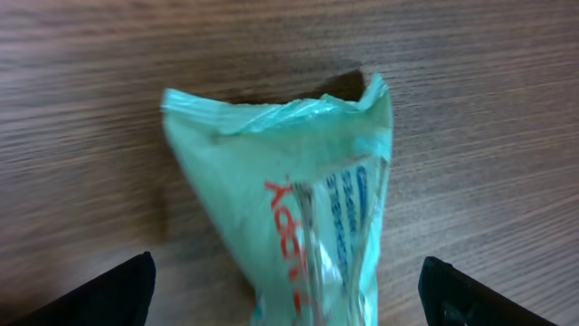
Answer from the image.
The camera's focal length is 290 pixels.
Relative to the gripper's fingertips, the gummy-worm bag @ [284, 163] is positioned 0.1 centimeters to the left, 3.5 centimeters up and 0.6 centimeters forward.
